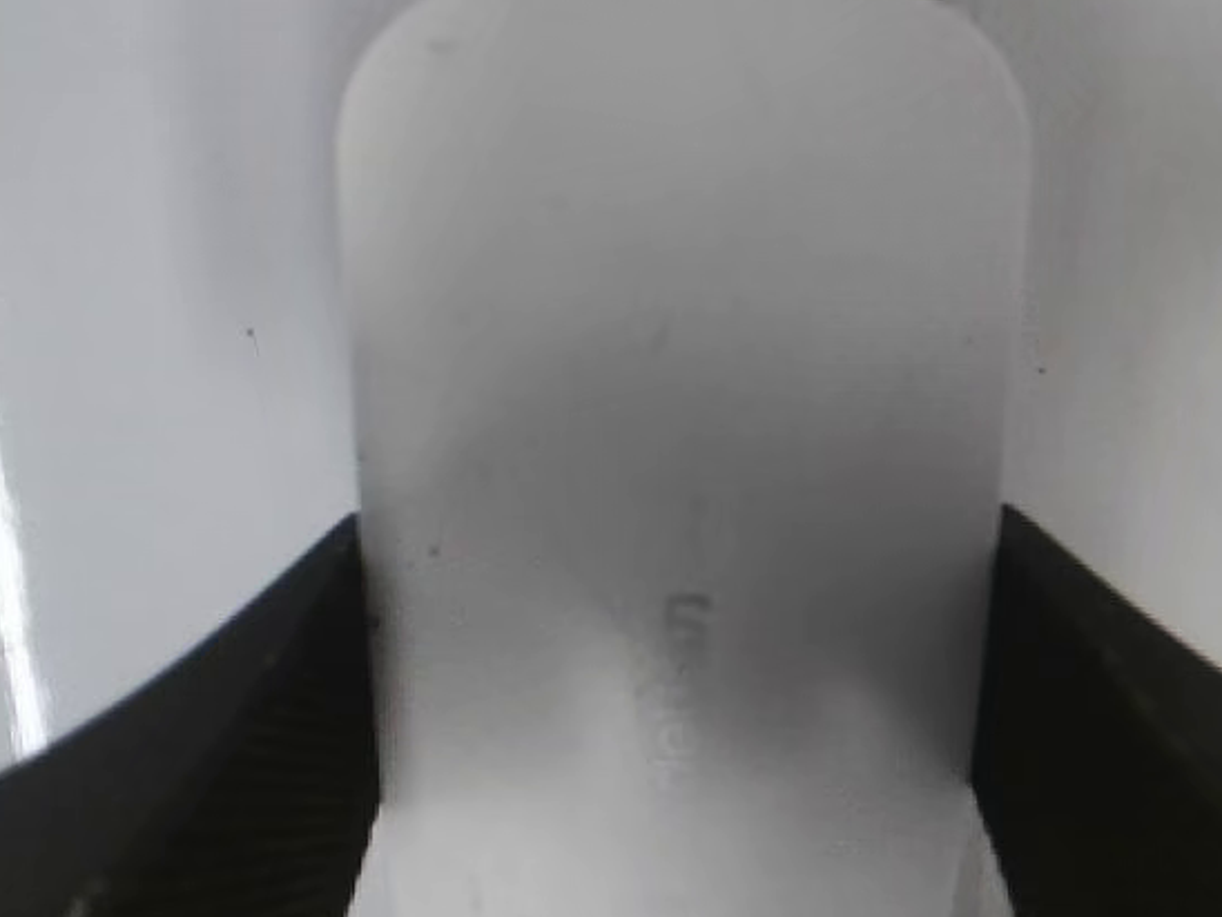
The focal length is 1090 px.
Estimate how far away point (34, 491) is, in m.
0.157
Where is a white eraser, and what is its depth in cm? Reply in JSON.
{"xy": [683, 416], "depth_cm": 10.1}
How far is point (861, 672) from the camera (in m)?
0.108
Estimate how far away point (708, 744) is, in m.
0.109
